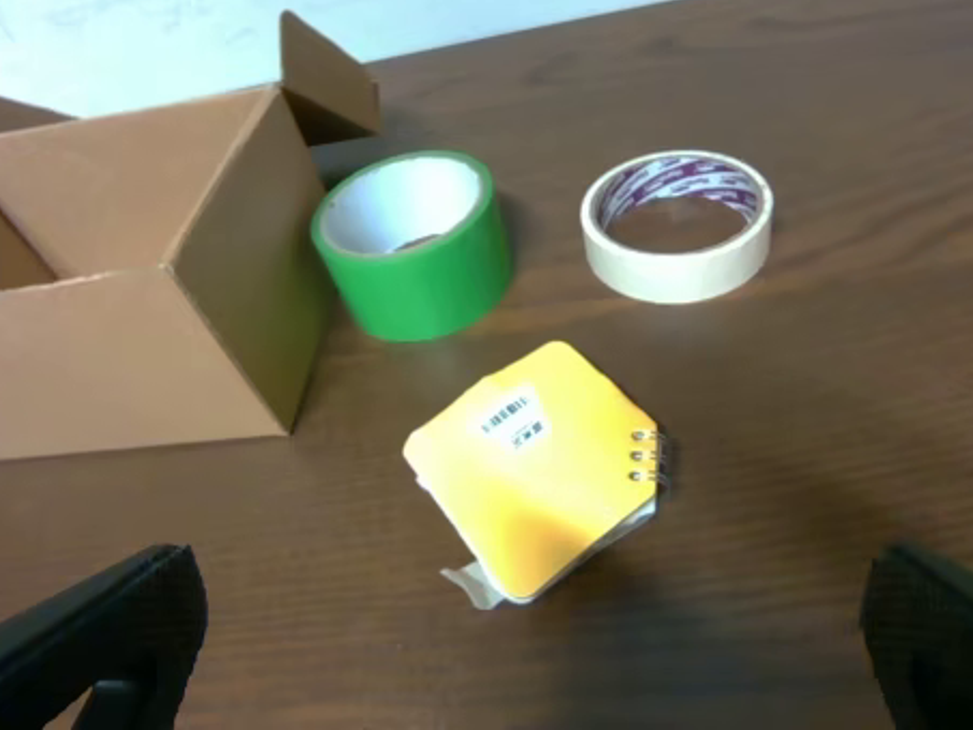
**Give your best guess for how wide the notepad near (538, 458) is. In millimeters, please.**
80 millimeters.

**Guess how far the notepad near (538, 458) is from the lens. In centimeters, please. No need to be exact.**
25 centimeters.

